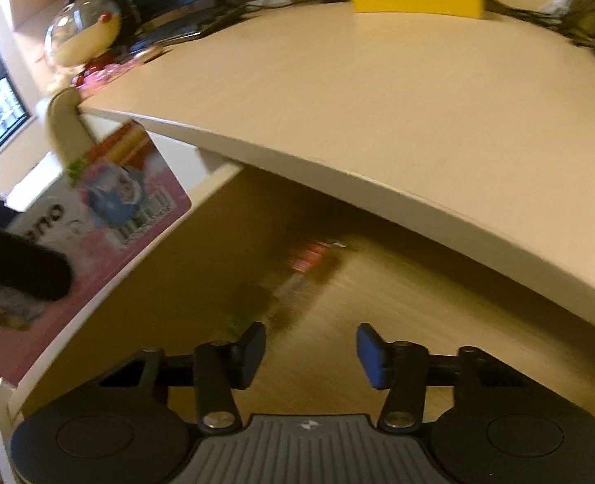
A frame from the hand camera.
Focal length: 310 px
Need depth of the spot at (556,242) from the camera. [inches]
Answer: 3.1 in
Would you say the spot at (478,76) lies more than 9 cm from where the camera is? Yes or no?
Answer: yes
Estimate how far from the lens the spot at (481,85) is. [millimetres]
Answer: 157 mm
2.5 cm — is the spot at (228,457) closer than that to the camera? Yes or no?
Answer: no
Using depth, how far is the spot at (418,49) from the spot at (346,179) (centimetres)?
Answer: 19.1 cm
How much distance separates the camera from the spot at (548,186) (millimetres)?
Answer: 94 mm
